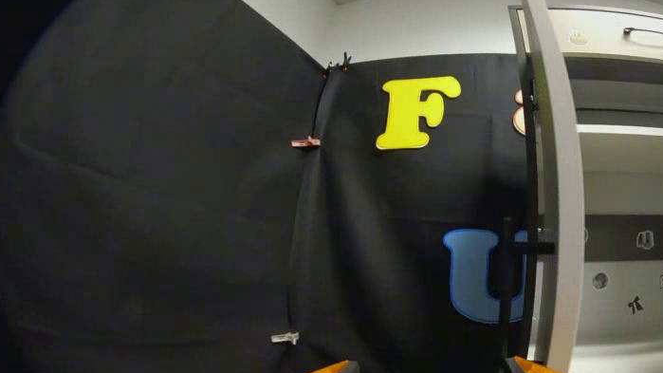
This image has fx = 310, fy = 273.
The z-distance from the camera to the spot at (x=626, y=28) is twenty-seven centimetres.
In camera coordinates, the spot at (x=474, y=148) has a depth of eighty-six centimetres.
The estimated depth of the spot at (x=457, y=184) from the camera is eighty-six centimetres.
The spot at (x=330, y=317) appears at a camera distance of ninety-one centimetres.
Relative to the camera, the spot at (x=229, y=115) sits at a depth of seventy-nine centimetres.
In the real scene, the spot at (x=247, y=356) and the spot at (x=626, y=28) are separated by one hundred twenty-three centimetres, point to point.
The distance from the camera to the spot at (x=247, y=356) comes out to seventy-one centimetres.
